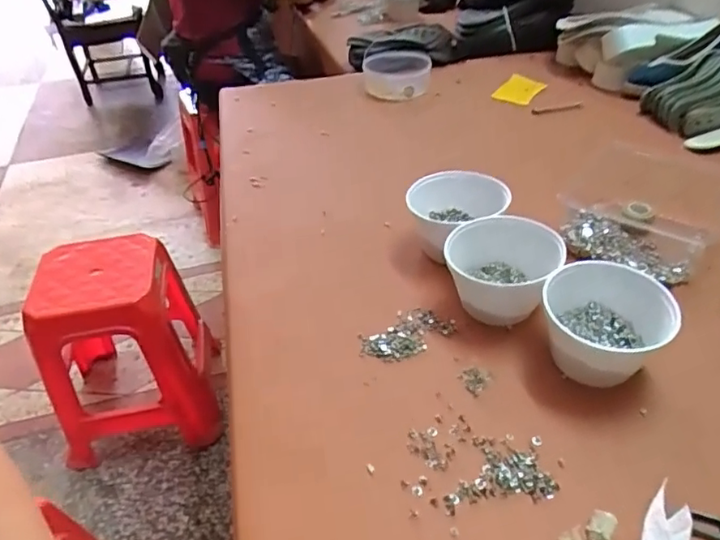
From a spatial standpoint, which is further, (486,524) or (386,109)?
(386,109)

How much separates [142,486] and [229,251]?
2.891ft

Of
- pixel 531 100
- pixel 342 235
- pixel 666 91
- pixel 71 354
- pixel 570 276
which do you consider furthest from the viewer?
pixel 71 354

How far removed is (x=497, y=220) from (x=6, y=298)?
6.786 feet

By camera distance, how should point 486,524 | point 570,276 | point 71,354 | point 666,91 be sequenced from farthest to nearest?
point 71,354
point 666,91
point 570,276
point 486,524

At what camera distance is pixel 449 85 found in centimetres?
115.9

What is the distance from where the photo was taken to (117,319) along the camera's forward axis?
126.2 cm

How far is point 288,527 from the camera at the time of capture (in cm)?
50.7

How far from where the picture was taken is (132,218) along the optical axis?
92.18 inches

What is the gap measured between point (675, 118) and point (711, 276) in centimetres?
40.9

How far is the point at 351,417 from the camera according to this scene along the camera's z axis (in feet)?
1.900

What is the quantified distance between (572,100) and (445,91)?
241 mm

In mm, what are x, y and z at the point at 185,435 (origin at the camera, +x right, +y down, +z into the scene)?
(-442, 419, 1455)

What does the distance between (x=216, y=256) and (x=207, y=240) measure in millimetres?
118

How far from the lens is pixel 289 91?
1.152 meters

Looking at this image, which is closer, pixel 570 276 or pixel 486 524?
pixel 486 524

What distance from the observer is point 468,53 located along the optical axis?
1.267m

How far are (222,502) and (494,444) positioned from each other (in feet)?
3.439

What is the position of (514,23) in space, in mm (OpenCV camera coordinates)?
(330, -526, 1231)

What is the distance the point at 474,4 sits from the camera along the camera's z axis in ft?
4.623

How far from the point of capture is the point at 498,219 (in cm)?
68.2

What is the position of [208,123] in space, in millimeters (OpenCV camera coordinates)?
(-442, -427, 1680)

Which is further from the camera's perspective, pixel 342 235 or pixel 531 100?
pixel 531 100
